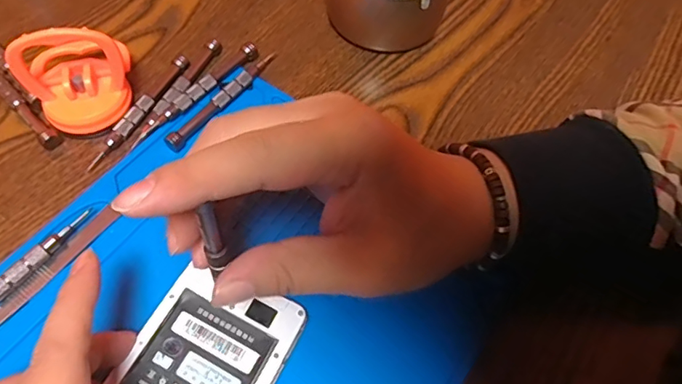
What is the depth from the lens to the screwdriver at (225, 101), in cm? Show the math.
Opposite edges: (169, 148), (273, 54)
True span across the line of sight ≈ 9.5 cm
Span in the image = √((273 - 169)² + (148 - 54)²) = 140 px
Focal length ≈ 510 px
Depth = focal length × true span / span in the image = 510 × 9.5 / 140 = 34.6 cm
